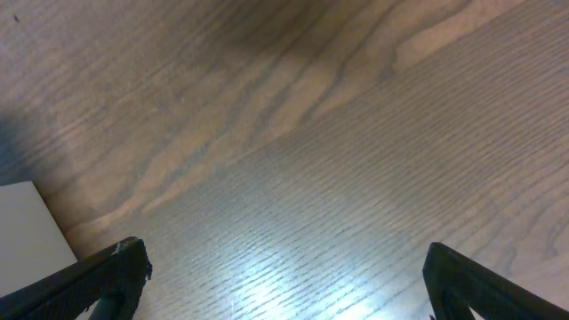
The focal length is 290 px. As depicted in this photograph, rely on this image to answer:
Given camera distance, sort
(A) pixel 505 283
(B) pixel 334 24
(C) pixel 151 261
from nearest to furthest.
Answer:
(A) pixel 505 283
(B) pixel 334 24
(C) pixel 151 261

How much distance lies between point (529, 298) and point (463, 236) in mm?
181

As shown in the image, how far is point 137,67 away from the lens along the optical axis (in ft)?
0.710

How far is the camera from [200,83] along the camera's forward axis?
21.5cm

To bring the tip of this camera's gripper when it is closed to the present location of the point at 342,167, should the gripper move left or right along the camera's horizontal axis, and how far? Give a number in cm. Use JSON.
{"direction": "right", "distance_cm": 4.6}

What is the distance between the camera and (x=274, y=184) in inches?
8.69

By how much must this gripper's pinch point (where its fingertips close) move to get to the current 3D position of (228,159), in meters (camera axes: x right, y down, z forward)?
(-0.041, -0.034, 0.126)

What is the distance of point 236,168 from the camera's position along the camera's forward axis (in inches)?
8.69

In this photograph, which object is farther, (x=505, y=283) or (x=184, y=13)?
(x=184, y=13)

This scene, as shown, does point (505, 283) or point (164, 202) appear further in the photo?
point (164, 202)

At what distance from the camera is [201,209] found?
8.87 inches

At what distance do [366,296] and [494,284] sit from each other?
0.588 feet

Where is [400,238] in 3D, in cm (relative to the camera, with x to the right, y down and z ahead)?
(9.1, 6.1, 22.1)

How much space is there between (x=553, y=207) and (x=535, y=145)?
4.9 centimetres

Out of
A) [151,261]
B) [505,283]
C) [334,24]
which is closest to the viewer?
[505,283]

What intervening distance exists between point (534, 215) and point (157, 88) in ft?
0.982

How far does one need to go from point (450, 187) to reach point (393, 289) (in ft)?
0.297

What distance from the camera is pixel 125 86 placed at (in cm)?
21.8

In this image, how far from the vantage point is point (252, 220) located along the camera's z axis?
224 mm

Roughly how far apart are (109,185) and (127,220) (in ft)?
0.103

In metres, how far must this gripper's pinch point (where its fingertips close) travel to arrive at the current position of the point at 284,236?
0.132

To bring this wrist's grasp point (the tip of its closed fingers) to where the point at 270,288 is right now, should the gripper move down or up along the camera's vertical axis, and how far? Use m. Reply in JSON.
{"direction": "down", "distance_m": 0.069}

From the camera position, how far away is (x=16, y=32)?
0.218 meters

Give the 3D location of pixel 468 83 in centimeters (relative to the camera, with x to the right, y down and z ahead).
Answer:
(13.5, -5.5, 20.7)

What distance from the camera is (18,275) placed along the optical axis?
18.9 cm

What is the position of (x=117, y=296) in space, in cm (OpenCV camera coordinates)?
(-4.7, 3.9, 8.1)
